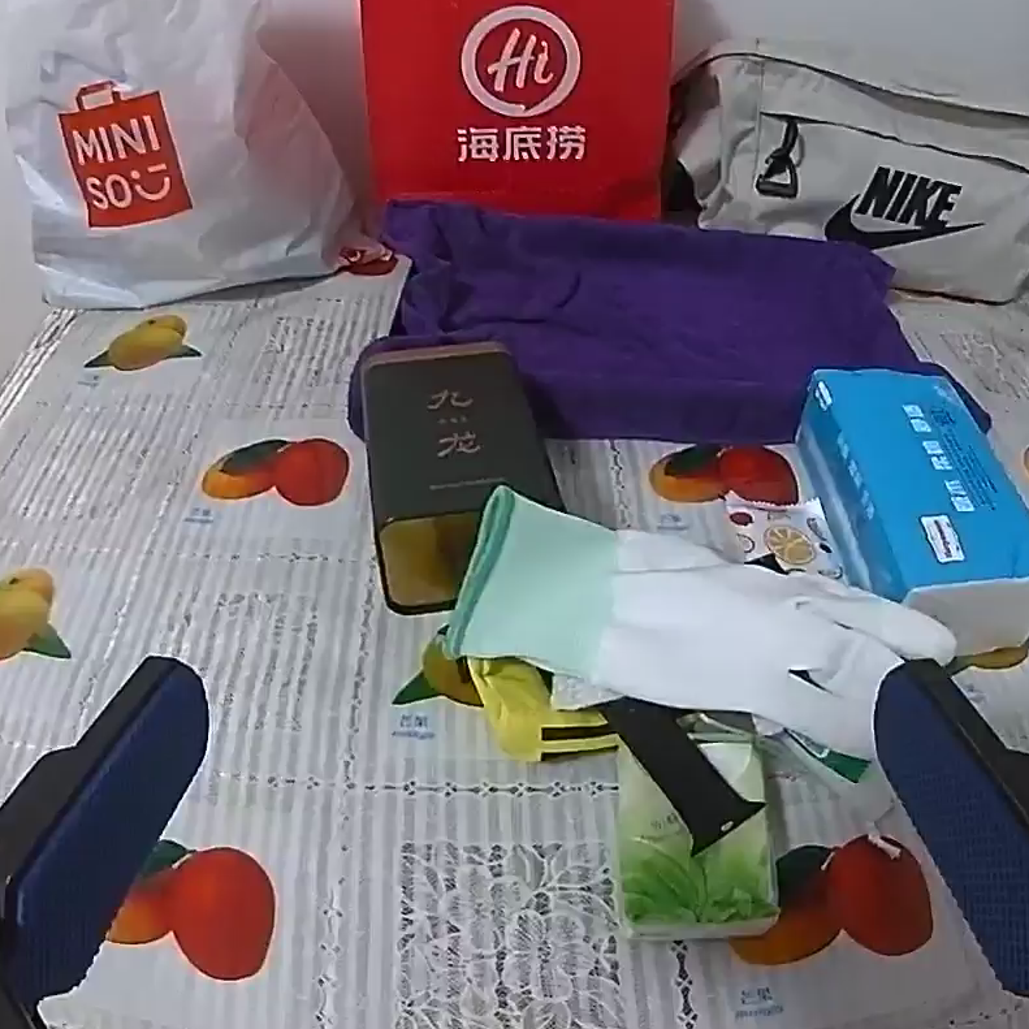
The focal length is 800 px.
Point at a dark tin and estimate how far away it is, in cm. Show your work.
Pixel: (448, 458)
Opposite edges: (368, 485), (548, 457)
Size in pixels = sqrt((548 - 368)^2 + (485 - 457)^2) = 182 px
True size ≈ 7.9 cm
Distance from the camera = focal length * true size / size in pixels = 800 * 7.9 / 182 = 34.7 cm
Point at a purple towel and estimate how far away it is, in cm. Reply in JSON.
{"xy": [636, 315], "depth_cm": 55.3}
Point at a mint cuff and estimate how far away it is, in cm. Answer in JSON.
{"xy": [540, 583], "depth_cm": 31.0}
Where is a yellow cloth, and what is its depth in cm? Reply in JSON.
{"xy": [526, 712], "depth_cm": 28.6}
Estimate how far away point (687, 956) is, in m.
0.236
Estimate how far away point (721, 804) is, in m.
0.256
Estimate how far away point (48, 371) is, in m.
0.488
